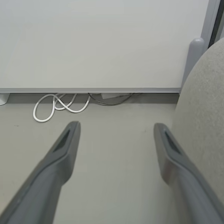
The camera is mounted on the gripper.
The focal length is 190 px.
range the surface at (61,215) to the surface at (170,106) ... 48.9 cm
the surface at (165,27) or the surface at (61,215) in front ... the surface at (61,215)
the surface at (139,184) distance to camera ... 44.5 cm
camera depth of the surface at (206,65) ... 25.7 cm
